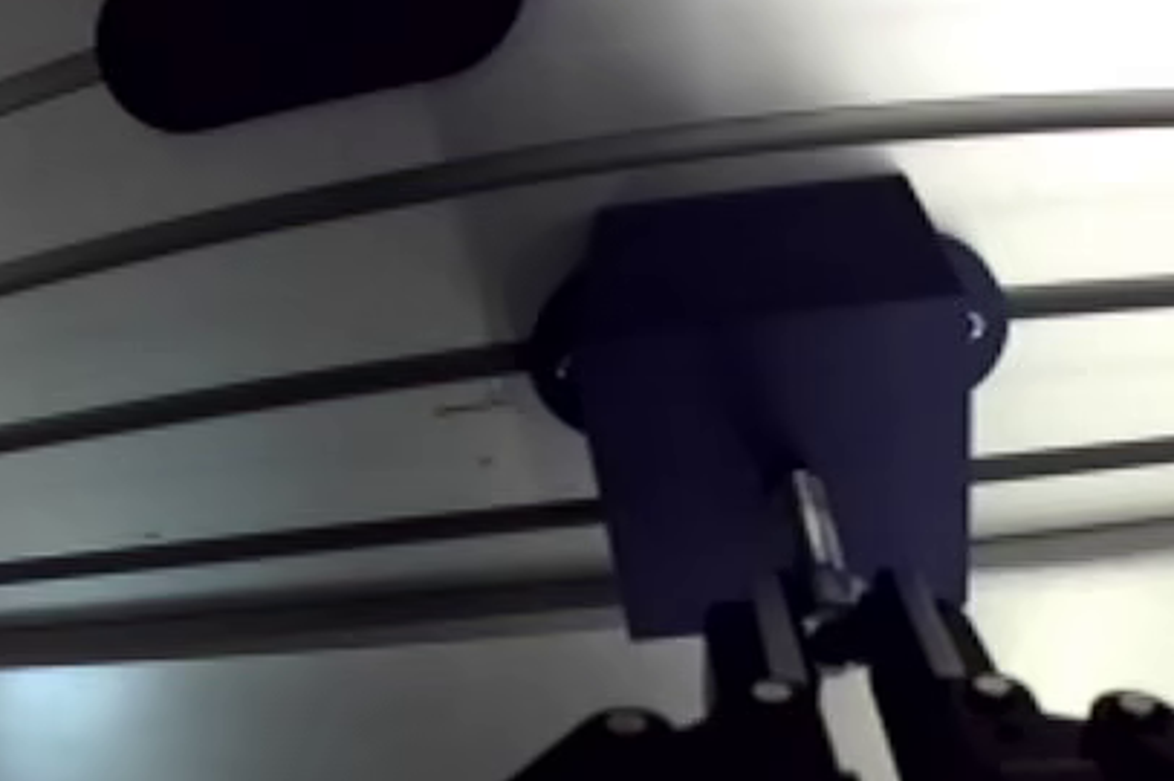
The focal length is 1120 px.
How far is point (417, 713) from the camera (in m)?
0.34
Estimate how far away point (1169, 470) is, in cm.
29.4
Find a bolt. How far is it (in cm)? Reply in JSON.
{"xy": [813, 525], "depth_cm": 19.5}
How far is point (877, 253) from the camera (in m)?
0.21
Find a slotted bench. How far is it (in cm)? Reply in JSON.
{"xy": [82, 750], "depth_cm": 36.8}
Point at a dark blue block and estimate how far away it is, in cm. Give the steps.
Position in the image: (761, 357)
Edges: (573, 430), (984, 377)
Apparent span = sqrt((984 - 573)^2 + (430 - 377)^2) = 414 px
Actual span: about 7.9 cm
Depth = focal length * actual span / apparent span = 1120 * 7.9 / 414 = 21.4 cm
